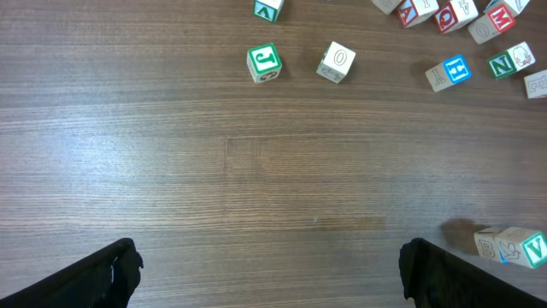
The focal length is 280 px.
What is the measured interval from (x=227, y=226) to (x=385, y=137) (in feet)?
0.708

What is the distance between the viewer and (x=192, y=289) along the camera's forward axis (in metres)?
0.296

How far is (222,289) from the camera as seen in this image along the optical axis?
0.984ft

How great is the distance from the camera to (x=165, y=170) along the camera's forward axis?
305 millimetres

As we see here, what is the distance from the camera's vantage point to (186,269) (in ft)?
0.976

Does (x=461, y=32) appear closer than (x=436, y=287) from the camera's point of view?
No

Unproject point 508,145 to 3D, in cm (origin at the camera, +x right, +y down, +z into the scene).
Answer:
(30.6, -1.3, 35.8)

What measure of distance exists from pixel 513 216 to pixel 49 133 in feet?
1.827

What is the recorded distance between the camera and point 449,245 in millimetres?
335

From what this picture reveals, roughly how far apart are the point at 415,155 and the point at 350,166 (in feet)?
0.281

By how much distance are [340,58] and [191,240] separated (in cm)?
26.0

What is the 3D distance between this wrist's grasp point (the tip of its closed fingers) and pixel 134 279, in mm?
48

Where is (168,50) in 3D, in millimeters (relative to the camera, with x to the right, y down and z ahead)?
(-122, -121, 319)

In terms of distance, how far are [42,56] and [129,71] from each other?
0.306 ft

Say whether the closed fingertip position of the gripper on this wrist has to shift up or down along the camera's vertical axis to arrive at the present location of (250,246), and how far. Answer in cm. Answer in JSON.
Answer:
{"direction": "down", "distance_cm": 6.8}

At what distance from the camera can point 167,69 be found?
1.037 ft

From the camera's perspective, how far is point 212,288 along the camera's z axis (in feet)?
0.980

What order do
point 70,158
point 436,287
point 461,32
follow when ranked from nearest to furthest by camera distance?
1. point 436,287
2. point 70,158
3. point 461,32

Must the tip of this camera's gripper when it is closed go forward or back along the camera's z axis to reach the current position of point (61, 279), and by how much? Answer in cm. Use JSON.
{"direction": "back", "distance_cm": 3.0}

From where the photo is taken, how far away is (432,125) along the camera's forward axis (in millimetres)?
348

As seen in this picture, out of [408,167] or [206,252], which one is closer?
[206,252]

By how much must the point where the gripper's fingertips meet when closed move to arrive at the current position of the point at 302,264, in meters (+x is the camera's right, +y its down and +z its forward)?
(0.032, 0.090, 0.217)

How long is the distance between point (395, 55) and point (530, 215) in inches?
10.54

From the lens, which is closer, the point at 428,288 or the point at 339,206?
the point at 428,288

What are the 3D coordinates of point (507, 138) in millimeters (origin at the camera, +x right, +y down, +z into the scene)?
(304, -22, 359)

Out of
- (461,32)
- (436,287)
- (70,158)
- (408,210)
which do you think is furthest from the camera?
(461,32)

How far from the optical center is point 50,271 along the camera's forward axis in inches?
11.10
